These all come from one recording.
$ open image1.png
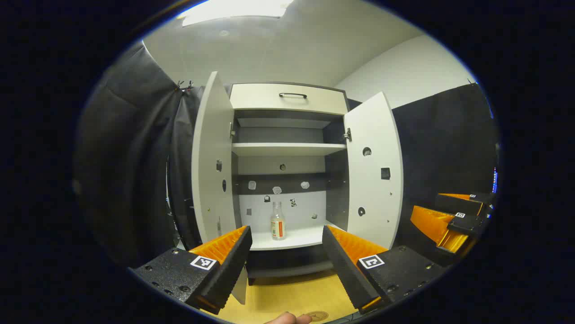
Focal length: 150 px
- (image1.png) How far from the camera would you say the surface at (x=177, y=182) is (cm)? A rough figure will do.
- 39 centimetres
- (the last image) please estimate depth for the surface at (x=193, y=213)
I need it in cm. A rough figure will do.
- 39 centimetres
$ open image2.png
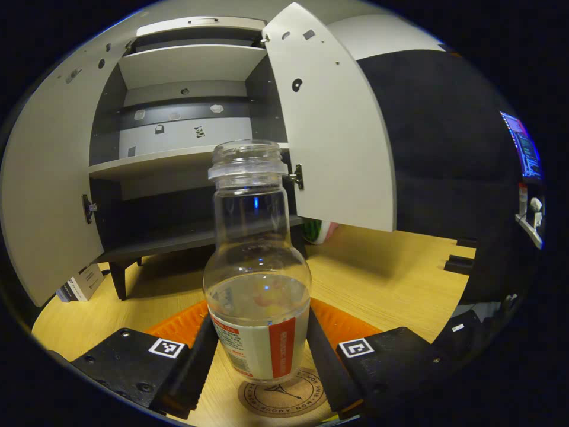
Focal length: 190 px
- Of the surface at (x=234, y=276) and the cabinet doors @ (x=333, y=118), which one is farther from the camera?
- The cabinet doors @ (x=333, y=118)
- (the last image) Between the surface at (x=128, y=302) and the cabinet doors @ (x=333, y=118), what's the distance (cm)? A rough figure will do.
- 63 centimetres
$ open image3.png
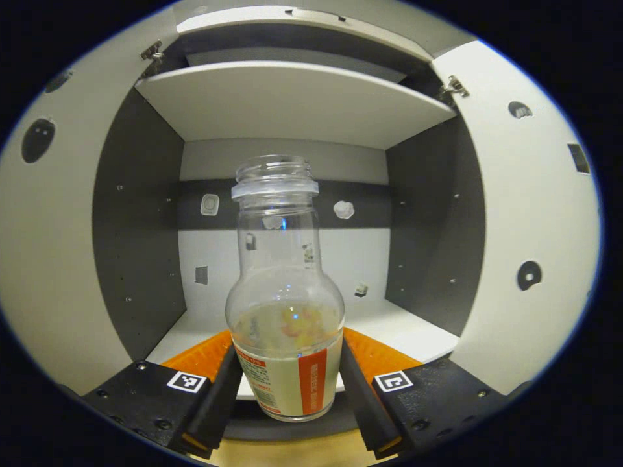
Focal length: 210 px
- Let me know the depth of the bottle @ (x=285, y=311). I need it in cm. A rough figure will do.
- 9 centimetres
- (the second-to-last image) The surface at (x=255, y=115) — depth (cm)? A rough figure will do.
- 60 centimetres
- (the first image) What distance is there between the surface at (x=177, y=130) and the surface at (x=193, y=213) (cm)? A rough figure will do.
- 34 centimetres
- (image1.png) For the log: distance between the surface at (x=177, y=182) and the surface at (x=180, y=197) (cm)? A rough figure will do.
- 6 centimetres
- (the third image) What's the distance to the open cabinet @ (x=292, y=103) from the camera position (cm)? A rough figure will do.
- 28 centimetres
